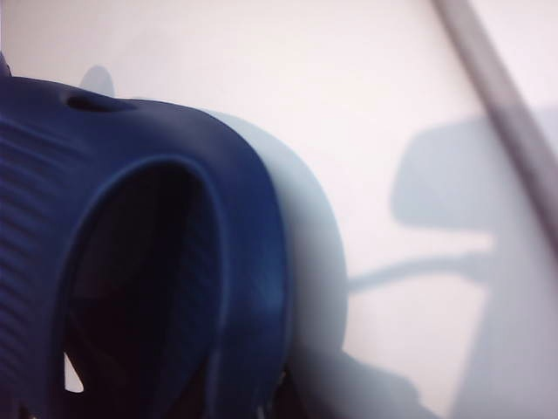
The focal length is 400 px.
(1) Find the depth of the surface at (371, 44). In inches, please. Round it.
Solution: 4 in.
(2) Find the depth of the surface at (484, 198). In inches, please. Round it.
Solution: 3 in.
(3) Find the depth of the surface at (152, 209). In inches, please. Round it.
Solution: 5 in.
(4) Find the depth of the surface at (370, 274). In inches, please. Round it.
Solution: 4 in.
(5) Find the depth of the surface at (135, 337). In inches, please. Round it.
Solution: 5 in.
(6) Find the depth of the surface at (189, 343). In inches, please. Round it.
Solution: 5 in.
